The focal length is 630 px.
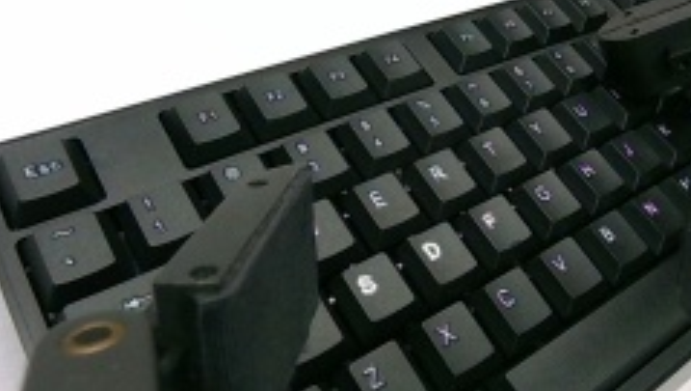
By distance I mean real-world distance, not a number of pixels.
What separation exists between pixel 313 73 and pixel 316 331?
0.07 metres

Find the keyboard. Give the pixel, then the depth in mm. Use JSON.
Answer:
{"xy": [417, 250], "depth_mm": 152}

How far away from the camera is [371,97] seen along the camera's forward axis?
18.0cm

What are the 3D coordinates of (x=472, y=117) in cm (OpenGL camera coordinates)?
(3.8, 2.3, -18.1)

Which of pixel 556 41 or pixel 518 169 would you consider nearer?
pixel 518 169

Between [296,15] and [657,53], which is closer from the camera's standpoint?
[657,53]

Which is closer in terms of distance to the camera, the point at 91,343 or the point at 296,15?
the point at 91,343

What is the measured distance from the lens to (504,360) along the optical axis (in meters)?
0.15

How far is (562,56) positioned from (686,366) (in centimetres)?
10.3

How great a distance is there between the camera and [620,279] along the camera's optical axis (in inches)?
6.26

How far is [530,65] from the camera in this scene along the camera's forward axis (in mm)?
194

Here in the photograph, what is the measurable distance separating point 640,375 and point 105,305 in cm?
12.2

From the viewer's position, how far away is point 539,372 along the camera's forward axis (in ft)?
0.46

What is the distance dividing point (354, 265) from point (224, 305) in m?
0.08

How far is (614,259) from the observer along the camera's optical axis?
15.9 centimetres

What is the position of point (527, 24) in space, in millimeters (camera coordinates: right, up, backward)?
(64, 60, -211)

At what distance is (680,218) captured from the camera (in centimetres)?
16.9

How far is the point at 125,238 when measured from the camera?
15.2 centimetres
